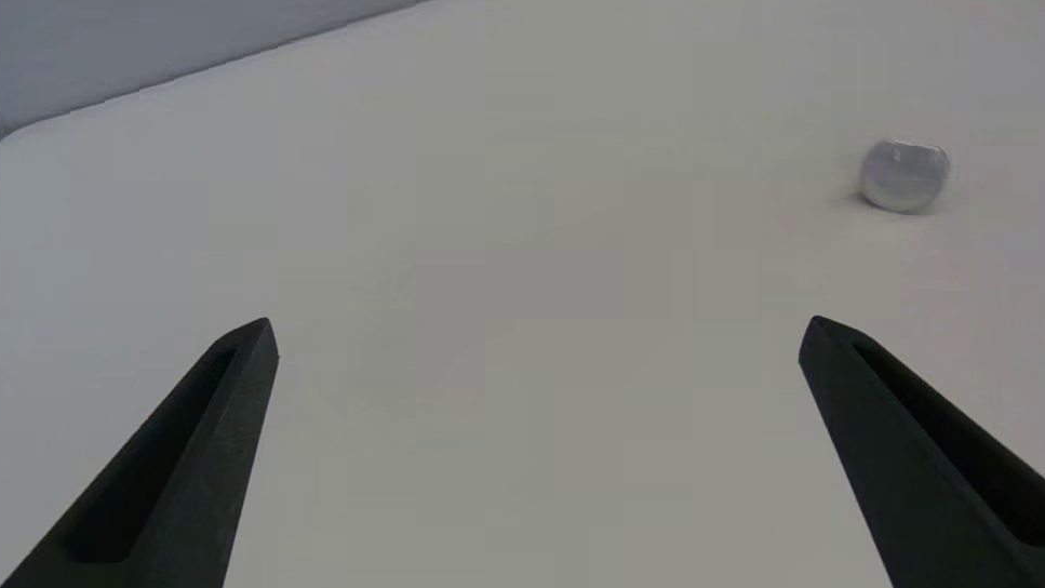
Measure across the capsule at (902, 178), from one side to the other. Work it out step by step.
Real span: about 3.1 cm
Edge pixels: (897, 212), (909, 143)
Span in pixels = sqrt((909 - 897)^2 + (212 - 143)^2) = 70 px
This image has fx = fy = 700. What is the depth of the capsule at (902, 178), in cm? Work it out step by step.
Distance from the camera = focal length * real span / span in pixels = 700 * 3.1 / 70 = 31.0 cm
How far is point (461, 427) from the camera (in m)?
0.32
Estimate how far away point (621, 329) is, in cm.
32.9
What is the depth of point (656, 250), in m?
0.35
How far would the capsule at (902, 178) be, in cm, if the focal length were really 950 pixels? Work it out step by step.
Distance from the camera = focal length * real span / span in pixels = 950 * 3.1 / 70 = 42.1 cm
